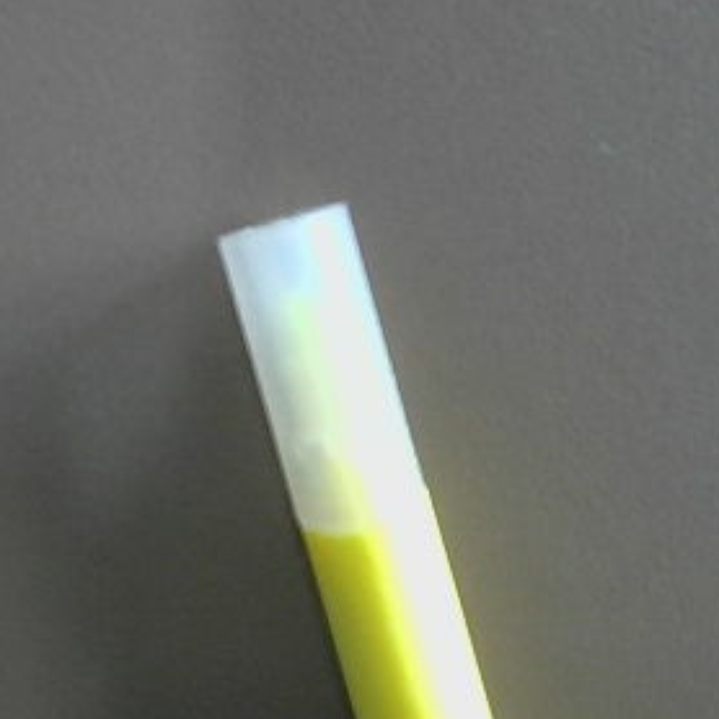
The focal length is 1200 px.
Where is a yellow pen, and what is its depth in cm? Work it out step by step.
Position in the image: (298, 285)
Endpoints: (313, 568), (437, 532)
Size in the image = √((437 − 313)² + (568 − 532)²) = 129 px
Physical size ≈ 1.5 cm
Depth = focal length × physical size / size in the image = 1200 × 1.5 / 129 = 14.0 cm
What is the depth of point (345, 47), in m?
0.144
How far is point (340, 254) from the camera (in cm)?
13.6
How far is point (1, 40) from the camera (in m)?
0.144
